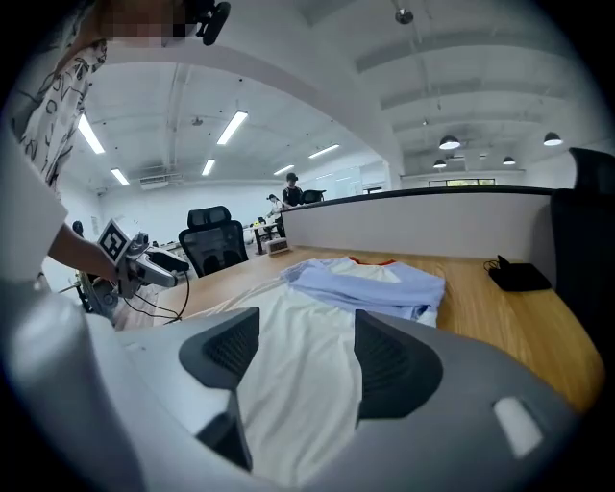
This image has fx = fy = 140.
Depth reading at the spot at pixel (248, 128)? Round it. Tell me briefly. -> Maybe 3.4 m.
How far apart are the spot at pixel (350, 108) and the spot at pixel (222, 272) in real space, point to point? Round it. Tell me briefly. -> I get 2.5 m.
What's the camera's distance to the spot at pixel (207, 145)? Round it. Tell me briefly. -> 3.6 m.
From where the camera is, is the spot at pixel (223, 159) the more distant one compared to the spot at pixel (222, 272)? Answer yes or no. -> yes
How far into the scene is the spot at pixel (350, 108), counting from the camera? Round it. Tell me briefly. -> I'd say 1.6 m.
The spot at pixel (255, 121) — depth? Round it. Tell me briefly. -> It's about 3.2 m away.
